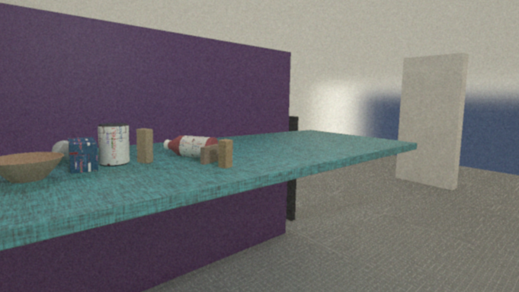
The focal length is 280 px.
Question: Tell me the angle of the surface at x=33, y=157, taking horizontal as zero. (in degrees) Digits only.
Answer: 57

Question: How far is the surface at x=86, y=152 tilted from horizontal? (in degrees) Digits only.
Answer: 90

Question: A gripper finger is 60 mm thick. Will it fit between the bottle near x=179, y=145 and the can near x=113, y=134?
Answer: yes

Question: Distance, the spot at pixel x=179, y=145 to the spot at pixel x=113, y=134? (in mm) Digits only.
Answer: 187

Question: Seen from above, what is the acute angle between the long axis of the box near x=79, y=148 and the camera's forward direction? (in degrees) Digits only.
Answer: 35

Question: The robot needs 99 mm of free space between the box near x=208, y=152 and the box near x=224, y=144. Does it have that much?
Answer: no

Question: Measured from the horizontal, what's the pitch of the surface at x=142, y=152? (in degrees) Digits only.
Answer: 90

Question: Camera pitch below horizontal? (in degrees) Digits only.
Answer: 10

